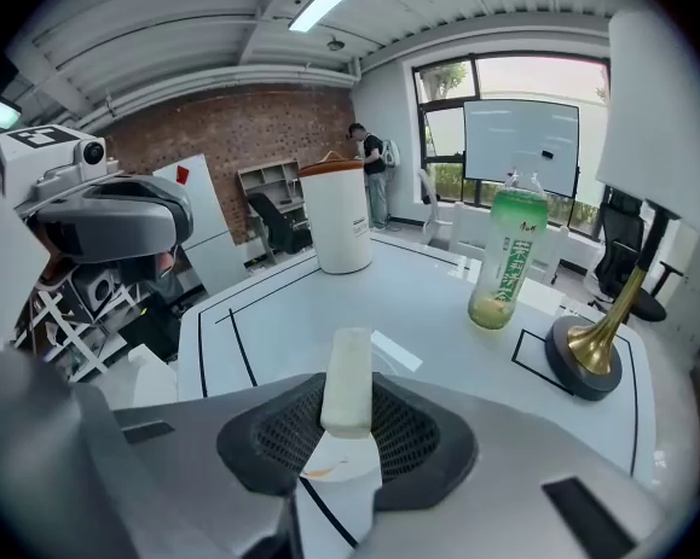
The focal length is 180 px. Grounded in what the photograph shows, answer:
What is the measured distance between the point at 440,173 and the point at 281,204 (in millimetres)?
2557

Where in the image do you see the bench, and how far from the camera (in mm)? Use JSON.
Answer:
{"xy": [311, 306], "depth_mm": 325}

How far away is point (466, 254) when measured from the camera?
626 millimetres

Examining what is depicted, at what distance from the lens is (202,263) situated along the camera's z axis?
1679 millimetres

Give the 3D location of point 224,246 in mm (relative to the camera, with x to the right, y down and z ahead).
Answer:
(-1396, -374, 1785)

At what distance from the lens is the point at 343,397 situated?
80mm

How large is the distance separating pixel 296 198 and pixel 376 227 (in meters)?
1.348

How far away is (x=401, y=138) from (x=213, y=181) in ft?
9.357

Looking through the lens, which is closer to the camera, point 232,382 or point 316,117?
point 232,382

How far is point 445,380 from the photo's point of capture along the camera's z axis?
17.7 cm

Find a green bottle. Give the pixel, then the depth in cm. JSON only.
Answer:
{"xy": [507, 257], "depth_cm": 16.3}

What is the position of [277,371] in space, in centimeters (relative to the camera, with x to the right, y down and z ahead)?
(-9.7, 12.2, 21.7)

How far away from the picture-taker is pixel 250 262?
8.537ft

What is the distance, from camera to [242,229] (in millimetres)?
2373

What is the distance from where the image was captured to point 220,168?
1888mm

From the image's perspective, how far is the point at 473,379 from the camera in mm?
170

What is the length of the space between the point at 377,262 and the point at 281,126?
301.4 centimetres

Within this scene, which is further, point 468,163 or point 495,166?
point 468,163
